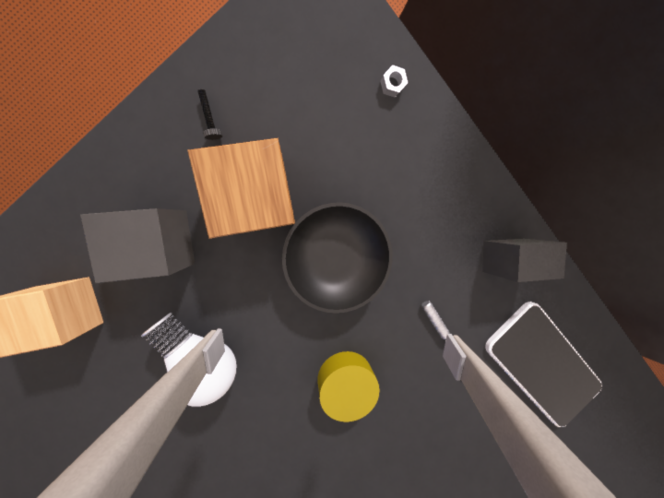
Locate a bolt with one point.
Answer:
(208,119)

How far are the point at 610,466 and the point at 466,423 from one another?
23.0 centimetres

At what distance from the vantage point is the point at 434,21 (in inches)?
21.36

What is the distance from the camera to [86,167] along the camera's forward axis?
204mm

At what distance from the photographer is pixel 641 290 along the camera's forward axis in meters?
0.649

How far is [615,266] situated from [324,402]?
86.8cm

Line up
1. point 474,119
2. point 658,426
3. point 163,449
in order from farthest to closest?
point 474,119
point 658,426
point 163,449

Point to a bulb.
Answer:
(180, 347)

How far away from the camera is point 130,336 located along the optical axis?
0.737ft

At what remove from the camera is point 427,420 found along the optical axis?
27.9 centimetres

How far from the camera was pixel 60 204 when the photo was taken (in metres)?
0.205

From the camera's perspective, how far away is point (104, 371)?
8.87 inches

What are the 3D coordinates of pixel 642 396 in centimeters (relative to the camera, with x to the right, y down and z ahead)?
(39.7, 18.8, 31.9)

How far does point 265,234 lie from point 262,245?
11 mm

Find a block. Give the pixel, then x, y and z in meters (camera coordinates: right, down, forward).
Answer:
(242, 187), at (-0.060, -0.041, 0.167)

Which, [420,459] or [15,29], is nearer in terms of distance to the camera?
[420,459]

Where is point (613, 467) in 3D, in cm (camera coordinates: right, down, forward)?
(37.0, 28.6, 32.8)

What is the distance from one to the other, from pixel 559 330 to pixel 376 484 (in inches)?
10.55

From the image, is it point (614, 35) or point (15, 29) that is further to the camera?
point (15, 29)

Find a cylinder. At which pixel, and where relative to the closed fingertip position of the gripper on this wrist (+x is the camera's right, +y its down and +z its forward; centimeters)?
(347, 386), offset (1.3, 8.5, 11.5)

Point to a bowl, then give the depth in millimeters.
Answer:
[337,257], 238 millimeters

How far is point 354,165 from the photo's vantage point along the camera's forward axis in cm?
23.3
